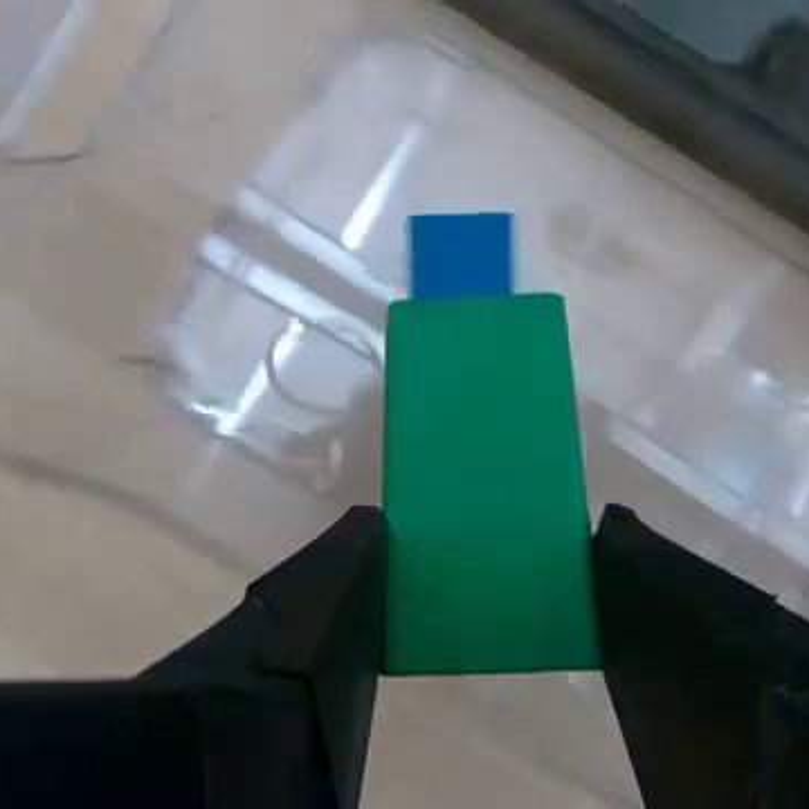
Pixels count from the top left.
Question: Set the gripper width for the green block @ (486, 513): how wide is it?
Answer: 1 inch

